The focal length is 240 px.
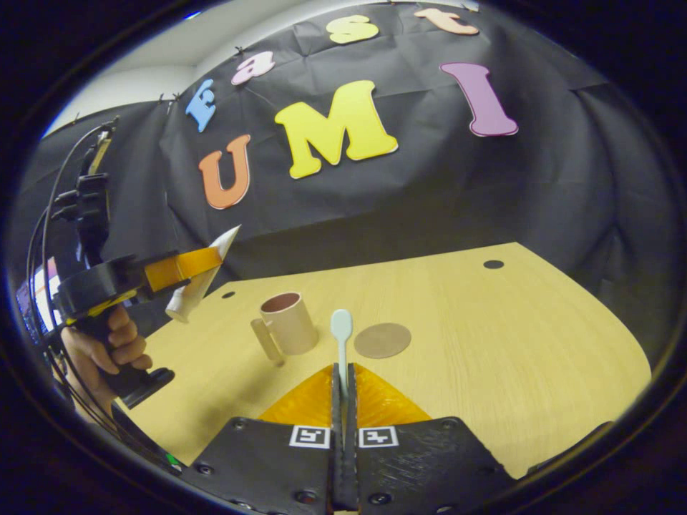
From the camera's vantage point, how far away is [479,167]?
0.476 m

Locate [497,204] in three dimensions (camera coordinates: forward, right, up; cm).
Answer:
(49.9, 41.0, 16.6)

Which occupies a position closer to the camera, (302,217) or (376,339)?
(376,339)

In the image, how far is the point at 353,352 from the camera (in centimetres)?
31.0

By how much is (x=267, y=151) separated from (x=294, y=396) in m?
0.809

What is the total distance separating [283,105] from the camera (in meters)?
0.618

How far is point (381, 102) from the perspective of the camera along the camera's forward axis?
512 mm

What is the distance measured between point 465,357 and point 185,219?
1.193 meters

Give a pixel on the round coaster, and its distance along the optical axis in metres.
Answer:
(382, 340), 0.324 metres

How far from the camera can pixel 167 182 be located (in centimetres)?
89.1

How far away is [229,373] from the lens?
30.1 cm

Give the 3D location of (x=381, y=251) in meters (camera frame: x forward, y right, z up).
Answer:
(0.664, 0.110, 0.020)

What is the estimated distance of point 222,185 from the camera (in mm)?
795

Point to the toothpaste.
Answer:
(203, 280)

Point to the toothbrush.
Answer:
(341, 343)

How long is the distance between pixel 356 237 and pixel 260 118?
0.627 metres

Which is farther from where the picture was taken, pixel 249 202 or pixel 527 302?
pixel 249 202

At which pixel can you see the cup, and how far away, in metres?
(288, 323), 0.310 metres

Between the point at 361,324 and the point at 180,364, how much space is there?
1.273ft

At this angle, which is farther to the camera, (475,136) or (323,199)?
(323,199)

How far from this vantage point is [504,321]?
0.891ft
